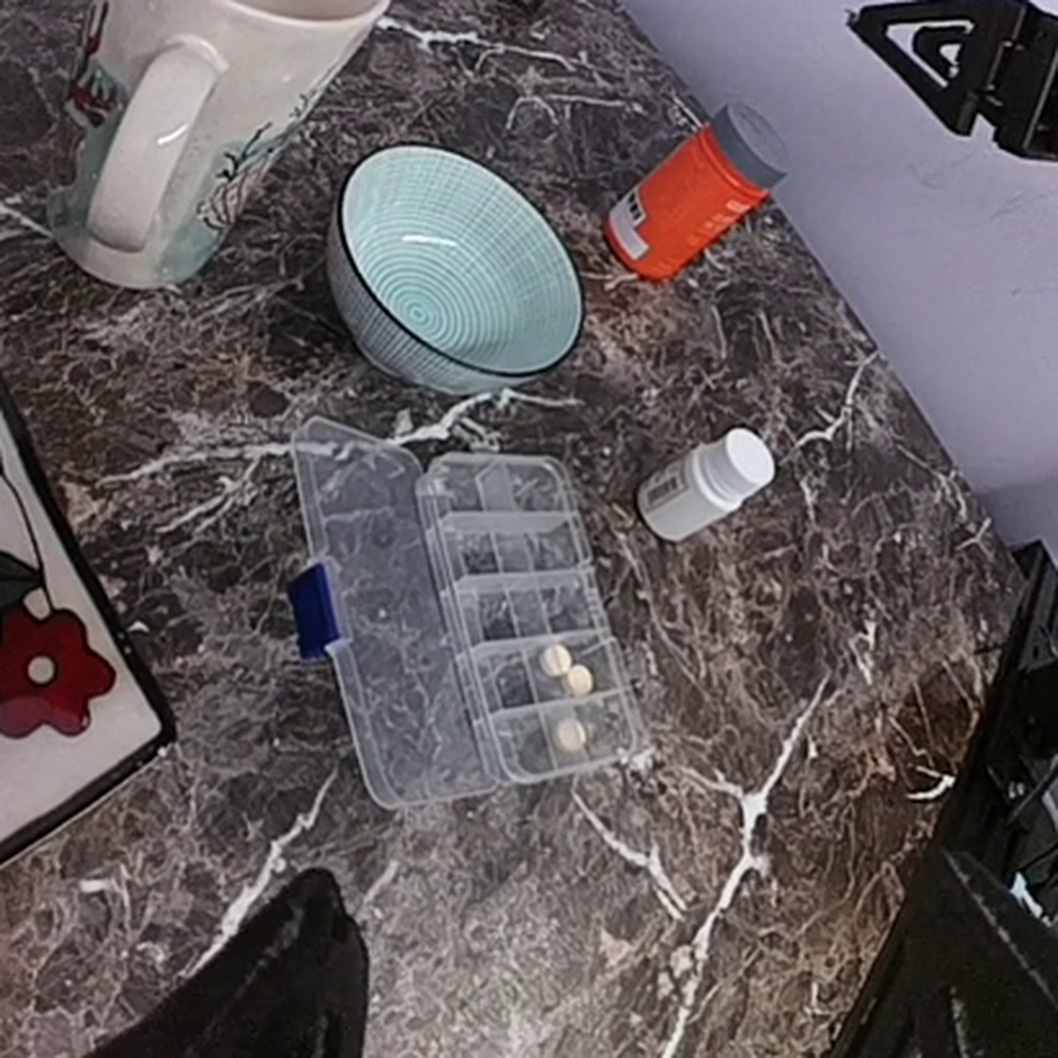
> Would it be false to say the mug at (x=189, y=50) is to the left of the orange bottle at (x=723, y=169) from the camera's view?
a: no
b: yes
a
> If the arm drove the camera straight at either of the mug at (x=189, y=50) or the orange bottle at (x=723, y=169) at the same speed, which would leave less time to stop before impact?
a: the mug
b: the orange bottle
a
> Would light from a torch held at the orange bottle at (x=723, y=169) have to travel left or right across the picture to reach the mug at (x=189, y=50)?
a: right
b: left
b
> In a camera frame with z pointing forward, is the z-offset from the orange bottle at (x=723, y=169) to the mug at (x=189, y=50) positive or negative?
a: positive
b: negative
b
